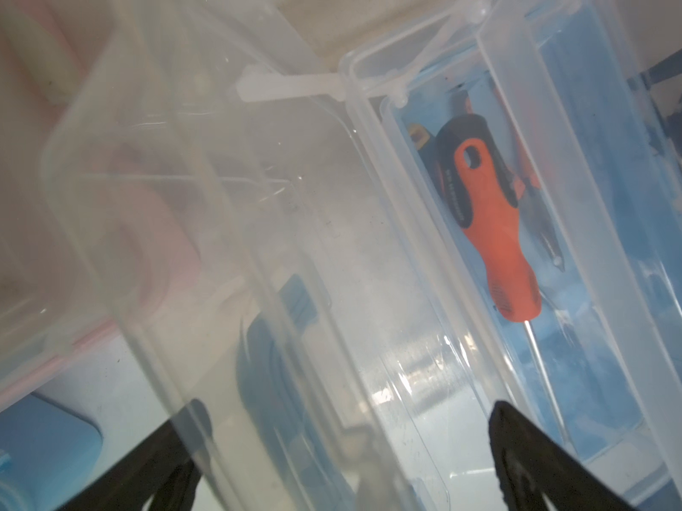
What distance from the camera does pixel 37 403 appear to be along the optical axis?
9.04 inches

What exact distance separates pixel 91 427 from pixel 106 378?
0.124 feet

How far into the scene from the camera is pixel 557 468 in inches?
2.56

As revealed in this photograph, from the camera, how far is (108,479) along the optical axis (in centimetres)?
6.5

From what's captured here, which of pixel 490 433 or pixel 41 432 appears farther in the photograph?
pixel 41 432

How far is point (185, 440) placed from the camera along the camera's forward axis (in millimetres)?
83

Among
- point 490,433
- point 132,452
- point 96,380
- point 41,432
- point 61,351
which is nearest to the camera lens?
point 132,452

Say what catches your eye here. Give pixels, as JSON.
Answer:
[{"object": "screwdriver", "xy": [492, 229]}]

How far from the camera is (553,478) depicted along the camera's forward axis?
65 mm

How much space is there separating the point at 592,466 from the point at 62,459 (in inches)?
15.66

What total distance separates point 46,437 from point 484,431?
335mm

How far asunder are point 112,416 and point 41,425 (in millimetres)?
41

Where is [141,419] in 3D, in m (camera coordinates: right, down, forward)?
(-0.164, 0.127, 0.241)

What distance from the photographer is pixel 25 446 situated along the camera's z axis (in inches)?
7.75

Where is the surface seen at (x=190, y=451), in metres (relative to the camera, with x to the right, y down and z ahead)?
(-0.044, 0.054, 0.085)

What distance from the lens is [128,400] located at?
0.240 meters

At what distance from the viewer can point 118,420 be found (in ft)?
0.788

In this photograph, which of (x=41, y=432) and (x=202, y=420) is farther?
(x=41, y=432)
